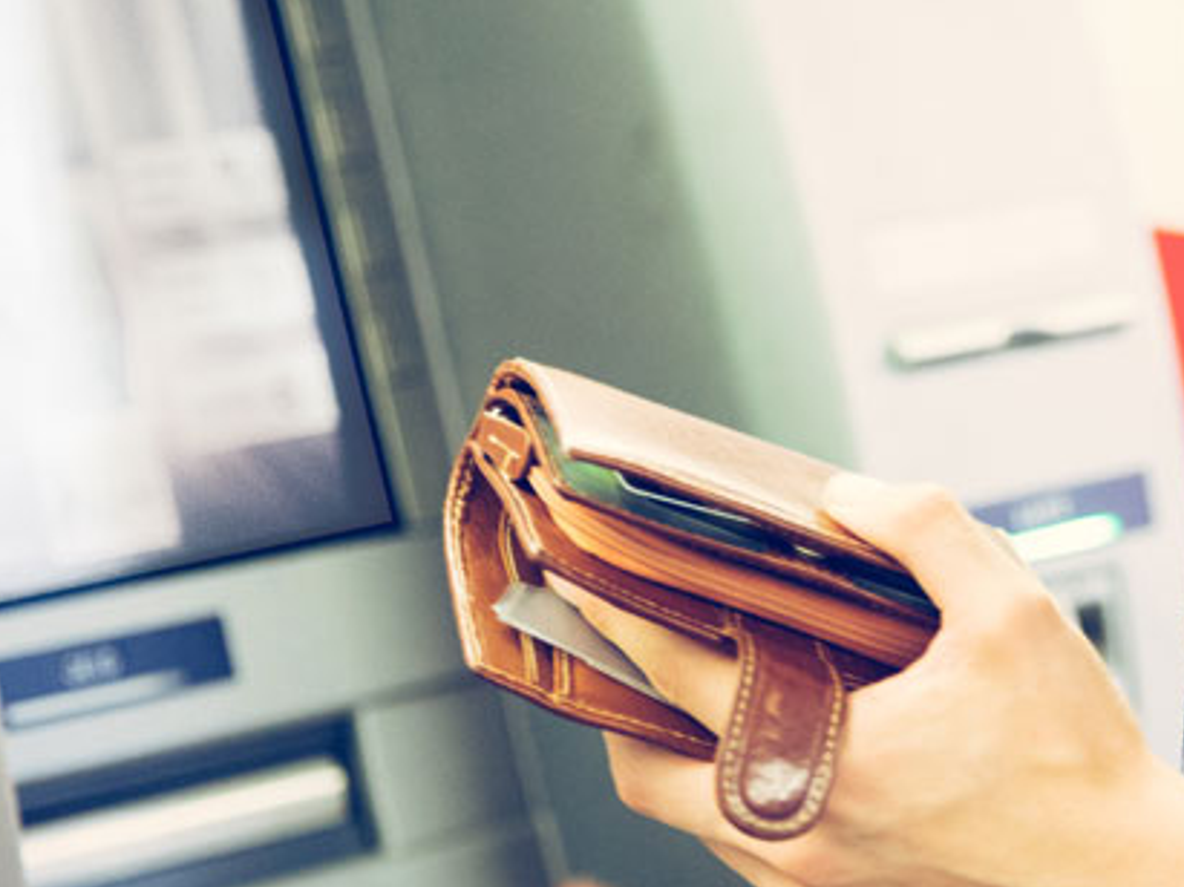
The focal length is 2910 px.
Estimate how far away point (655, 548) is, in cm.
71.1
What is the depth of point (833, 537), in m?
0.73
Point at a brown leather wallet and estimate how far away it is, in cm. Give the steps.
Position in the image: (681, 574)
Edges: (468, 436), (842, 701)
Size in pixels = sqrt((842 - 468)**2 + (701 - 436)**2) = 458 px
Physical size ~ 11.5 cm
Distance = focal length * physical size / size in pixels = 2910 * 11.5 / 458 = 73.1 cm
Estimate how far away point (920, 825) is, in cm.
70.8
